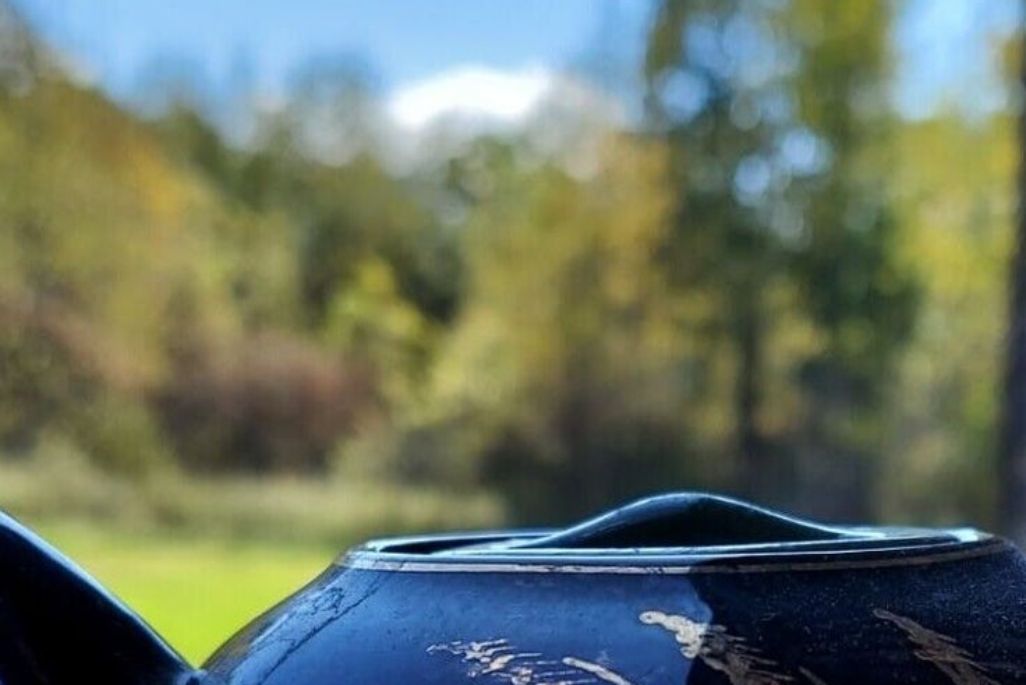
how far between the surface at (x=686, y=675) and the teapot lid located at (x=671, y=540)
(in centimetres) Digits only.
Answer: 3
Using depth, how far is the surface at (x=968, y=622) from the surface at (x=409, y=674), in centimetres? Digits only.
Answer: 6
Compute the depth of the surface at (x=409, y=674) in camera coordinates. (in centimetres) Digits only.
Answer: 31
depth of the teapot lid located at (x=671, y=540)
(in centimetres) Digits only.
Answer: 33
